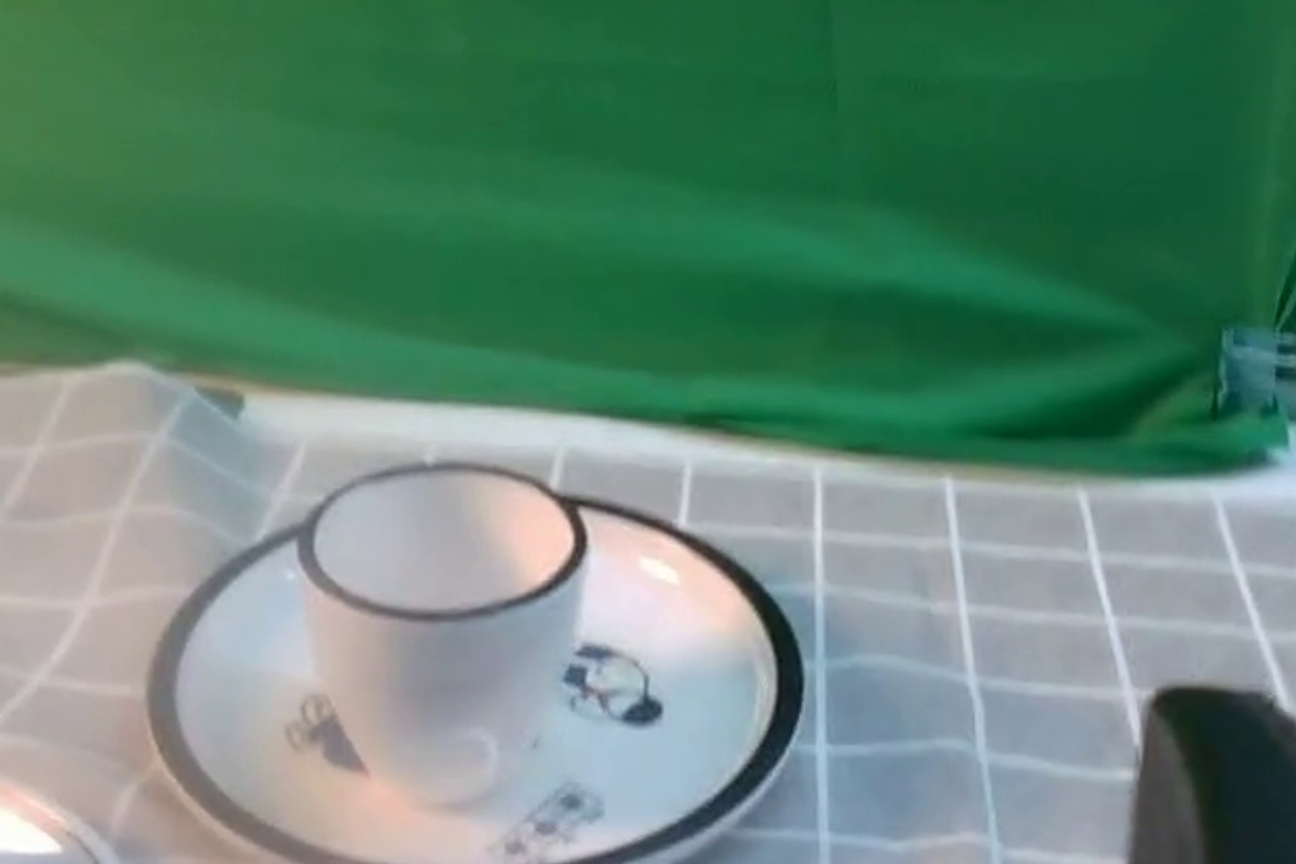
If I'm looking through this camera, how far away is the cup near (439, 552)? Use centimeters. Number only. 51.9
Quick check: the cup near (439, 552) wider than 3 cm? yes
